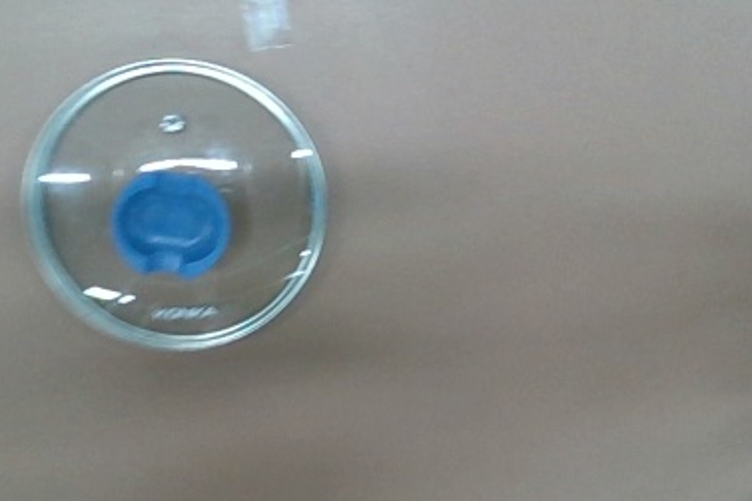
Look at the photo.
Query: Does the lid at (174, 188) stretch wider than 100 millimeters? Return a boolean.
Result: true
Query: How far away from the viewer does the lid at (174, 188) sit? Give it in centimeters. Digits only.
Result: 42.5
